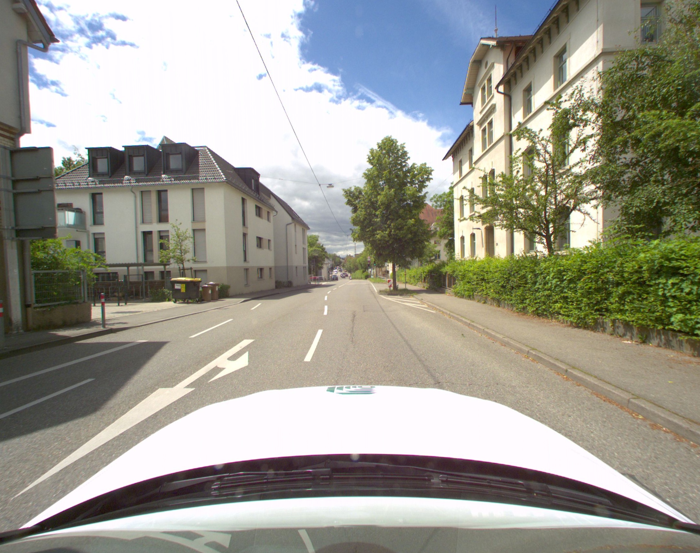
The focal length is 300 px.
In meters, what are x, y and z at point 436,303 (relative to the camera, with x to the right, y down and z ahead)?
(3.79, 1.17, 13.20)

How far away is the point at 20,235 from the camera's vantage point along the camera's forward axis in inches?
298

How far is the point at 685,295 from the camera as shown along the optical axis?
453cm

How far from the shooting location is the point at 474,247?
85.6 ft

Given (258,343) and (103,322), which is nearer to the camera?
(258,343)

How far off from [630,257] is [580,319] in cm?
184

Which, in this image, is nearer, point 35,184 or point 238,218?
point 35,184

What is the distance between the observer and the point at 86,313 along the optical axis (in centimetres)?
956

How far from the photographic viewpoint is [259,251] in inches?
1070

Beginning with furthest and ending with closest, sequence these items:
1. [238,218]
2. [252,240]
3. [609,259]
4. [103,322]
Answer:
[252,240], [238,218], [103,322], [609,259]

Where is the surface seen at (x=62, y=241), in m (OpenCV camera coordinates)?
(-9.02, -1.07, 9.25)

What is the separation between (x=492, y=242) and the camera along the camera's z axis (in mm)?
21940

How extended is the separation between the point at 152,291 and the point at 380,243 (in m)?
14.0

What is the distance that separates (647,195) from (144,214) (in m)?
25.8

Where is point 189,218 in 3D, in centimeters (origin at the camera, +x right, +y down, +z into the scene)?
(-1128, -397, 2078)

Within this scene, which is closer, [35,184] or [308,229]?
[35,184]

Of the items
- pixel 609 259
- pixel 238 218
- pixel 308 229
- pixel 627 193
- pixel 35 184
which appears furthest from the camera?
pixel 308 229

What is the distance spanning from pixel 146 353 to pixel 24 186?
233 inches

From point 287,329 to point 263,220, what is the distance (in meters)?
22.5

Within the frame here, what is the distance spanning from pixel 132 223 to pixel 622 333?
1027 inches

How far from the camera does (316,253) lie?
65725mm

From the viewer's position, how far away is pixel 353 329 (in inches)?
329

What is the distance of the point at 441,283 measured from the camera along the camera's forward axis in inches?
776
